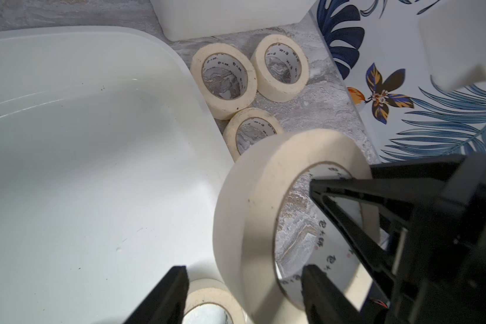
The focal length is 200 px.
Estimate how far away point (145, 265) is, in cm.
27.0
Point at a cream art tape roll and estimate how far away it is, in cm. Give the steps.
Position in the image: (216, 58)
Edge pixels: (209, 44), (242, 108)
Span in pixels = √((242 - 209)² + (108 - 44)²) = 72 px
Actual span ≈ 11.4 cm
Depth = focal length · actual span / span in pixels = 200 · 11.4 / 72 = 31.7 cm
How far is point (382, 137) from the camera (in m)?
0.510
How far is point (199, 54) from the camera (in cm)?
31.9
